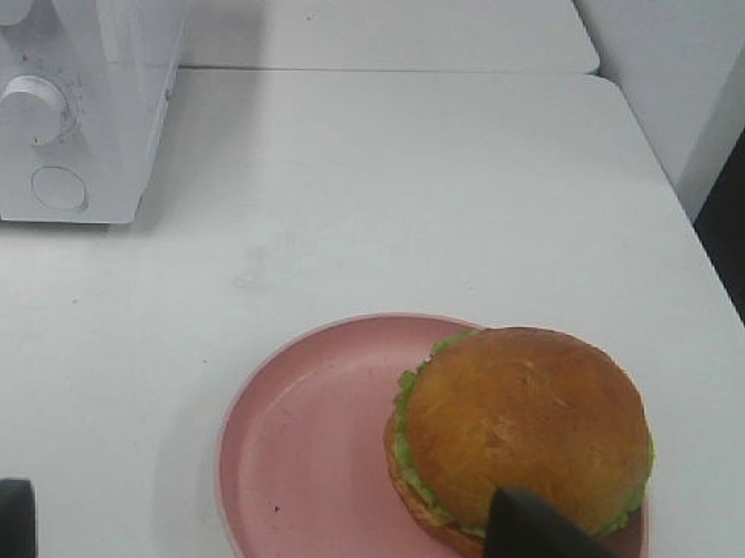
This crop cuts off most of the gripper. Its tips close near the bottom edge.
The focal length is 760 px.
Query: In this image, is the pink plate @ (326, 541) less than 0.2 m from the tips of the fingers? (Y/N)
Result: N
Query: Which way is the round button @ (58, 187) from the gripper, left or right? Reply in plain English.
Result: Left, as far as I can tell.
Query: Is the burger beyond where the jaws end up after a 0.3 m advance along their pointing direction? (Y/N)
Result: N
